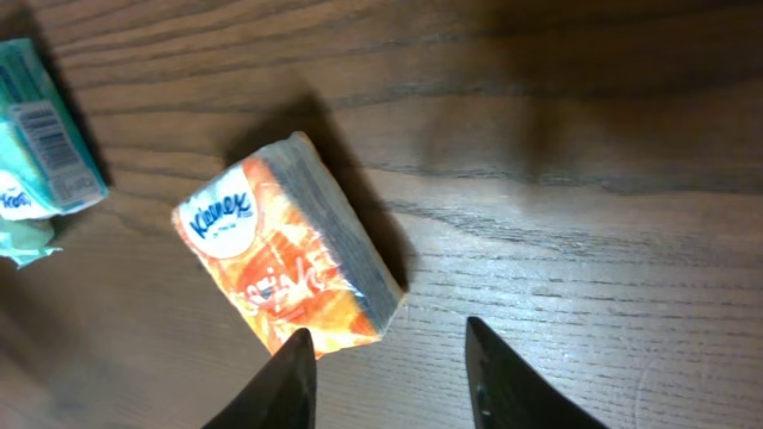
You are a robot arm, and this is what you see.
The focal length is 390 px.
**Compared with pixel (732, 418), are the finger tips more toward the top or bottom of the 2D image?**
top

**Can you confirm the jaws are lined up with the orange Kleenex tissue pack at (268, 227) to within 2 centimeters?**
no

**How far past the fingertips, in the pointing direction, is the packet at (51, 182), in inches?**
3 inches

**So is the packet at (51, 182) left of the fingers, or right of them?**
left

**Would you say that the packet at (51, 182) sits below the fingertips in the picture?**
no

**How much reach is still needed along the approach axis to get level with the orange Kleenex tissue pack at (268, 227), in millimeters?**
36 millimeters

